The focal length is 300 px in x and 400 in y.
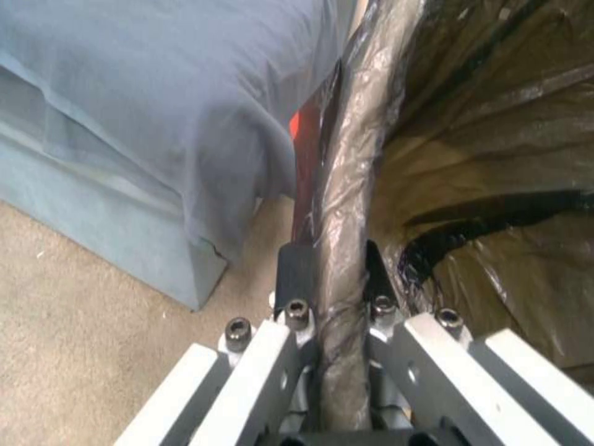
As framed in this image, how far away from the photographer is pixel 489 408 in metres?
0.063

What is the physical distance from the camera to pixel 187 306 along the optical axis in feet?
1.490

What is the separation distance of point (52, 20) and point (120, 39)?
0.057m

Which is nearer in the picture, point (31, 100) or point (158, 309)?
point (31, 100)

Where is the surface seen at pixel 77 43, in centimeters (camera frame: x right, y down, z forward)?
(-17.7, -11.0, 24.1)

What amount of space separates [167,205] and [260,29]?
17.2 centimetres

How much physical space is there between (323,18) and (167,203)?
0.278 m

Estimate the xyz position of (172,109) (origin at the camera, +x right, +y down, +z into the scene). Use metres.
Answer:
(-0.095, -0.066, 0.231)

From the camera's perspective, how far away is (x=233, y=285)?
1.612ft

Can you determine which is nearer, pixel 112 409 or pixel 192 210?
pixel 192 210

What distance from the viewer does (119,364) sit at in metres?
0.394

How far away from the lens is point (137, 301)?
17.43 inches

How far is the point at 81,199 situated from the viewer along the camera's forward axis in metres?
0.393

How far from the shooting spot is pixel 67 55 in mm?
237

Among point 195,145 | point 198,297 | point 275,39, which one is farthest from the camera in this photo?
point 198,297

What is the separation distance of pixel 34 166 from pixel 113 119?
0.253 m

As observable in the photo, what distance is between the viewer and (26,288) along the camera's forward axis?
42.8 centimetres

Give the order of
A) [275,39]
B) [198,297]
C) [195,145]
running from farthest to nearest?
[198,297] > [275,39] > [195,145]

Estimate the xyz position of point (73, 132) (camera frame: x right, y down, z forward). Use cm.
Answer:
(-18.6, -5.8, 24.9)

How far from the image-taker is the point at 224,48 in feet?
0.913

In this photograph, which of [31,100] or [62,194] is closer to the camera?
[31,100]

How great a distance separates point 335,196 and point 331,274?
2.1 centimetres
